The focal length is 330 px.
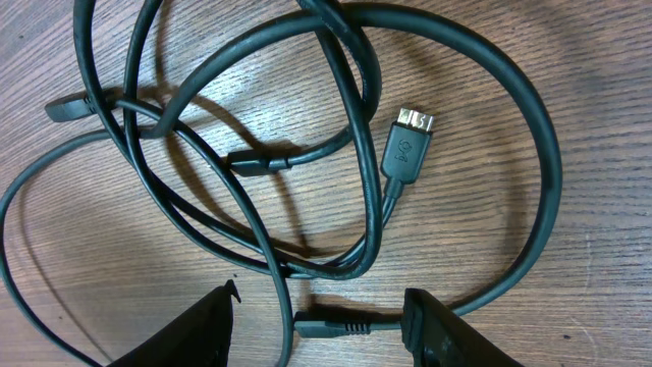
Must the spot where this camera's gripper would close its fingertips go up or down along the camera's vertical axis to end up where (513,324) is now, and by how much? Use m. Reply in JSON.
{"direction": "down", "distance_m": 0.025}

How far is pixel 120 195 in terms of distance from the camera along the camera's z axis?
200 mm

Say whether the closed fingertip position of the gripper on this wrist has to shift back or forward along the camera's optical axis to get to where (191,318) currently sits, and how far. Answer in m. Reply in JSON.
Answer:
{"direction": "back", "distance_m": 0.023}

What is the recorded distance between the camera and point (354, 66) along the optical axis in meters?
0.123

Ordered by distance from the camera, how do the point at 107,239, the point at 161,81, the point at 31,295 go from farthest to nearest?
the point at 31,295 > the point at 107,239 > the point at 161,81

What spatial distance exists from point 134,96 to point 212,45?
0.159 ft

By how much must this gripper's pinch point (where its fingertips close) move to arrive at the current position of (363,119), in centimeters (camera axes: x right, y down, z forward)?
(1.2, -5.4, 0.4)

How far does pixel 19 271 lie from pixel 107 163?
181mm

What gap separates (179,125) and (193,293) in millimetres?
117

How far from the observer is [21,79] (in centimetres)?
19.6

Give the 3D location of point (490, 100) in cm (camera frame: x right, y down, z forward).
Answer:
(5.8, -2.9, 11.4)

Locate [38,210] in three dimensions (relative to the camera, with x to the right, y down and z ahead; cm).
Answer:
(-20.8, 2.0, 23.9)

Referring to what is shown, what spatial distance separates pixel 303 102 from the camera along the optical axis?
138mm

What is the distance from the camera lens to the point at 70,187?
21.5cm

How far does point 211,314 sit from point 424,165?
3.65 inches

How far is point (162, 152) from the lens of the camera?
17.6 cm

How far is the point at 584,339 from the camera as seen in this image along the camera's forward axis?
13.1 centimetres

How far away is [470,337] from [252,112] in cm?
12.1

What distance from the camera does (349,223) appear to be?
0.494 feet

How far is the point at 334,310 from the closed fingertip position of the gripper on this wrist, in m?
0.083

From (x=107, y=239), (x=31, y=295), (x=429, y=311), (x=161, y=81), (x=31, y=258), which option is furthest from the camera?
(x=31, y=295)

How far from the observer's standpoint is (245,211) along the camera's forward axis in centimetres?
14.9

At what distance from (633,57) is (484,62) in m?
0.048

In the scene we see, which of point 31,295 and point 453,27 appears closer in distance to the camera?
point 453,27

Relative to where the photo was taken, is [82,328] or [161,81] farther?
[82,328]

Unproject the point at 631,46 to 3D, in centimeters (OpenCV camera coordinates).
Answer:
(9.1, -4.0, 9.6)
